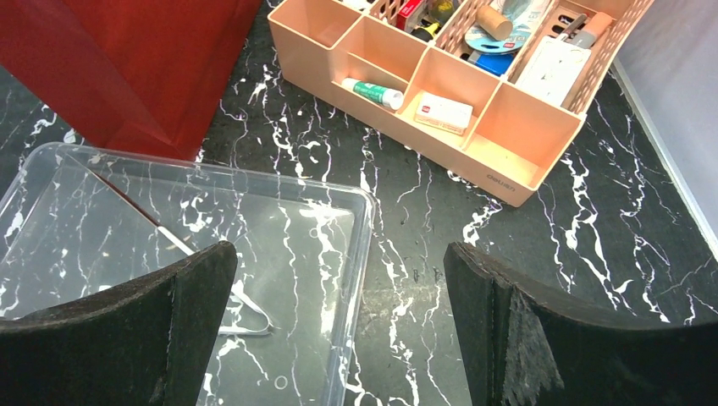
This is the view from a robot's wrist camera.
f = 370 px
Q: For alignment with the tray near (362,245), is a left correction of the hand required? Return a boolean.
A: false
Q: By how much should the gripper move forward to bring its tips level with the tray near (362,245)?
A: 12.4 cm
